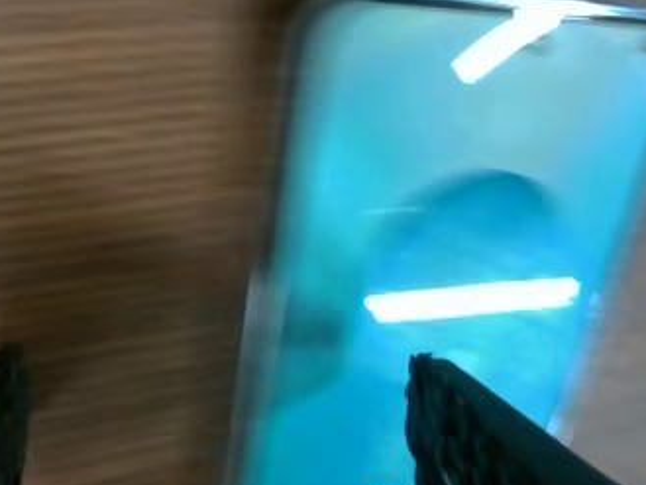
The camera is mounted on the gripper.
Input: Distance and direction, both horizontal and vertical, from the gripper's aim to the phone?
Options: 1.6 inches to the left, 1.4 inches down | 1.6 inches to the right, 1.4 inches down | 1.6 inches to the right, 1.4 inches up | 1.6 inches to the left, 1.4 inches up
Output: 1.6 inches to the right, 1.4 inches up
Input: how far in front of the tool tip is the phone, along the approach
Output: 0.9 inches
